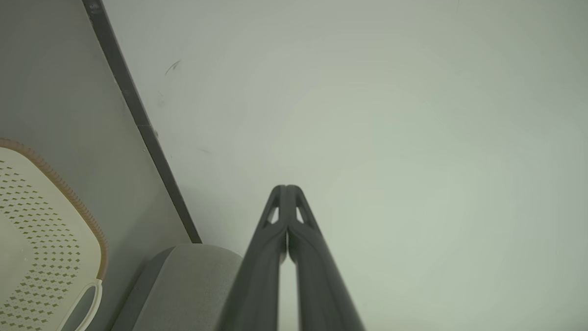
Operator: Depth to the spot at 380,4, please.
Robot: Approximately 35.4cm
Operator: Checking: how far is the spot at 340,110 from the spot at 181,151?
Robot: Approximately 34.6cm
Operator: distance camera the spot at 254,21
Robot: Approximately 37.9cm
